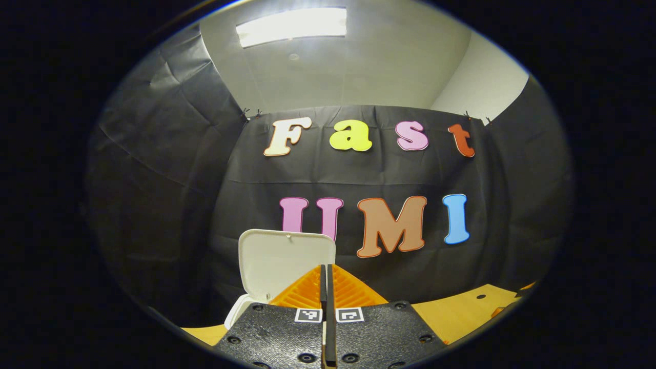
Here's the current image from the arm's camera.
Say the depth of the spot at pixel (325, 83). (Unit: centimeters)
163.5 centimeters.
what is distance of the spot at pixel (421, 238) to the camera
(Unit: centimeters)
64.0 centimeters.
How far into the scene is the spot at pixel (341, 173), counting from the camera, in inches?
31.1 inches.
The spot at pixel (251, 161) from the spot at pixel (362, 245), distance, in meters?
0.805 meters.
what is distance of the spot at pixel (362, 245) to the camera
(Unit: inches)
26.7 inches.
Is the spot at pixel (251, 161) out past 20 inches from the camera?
Yes.
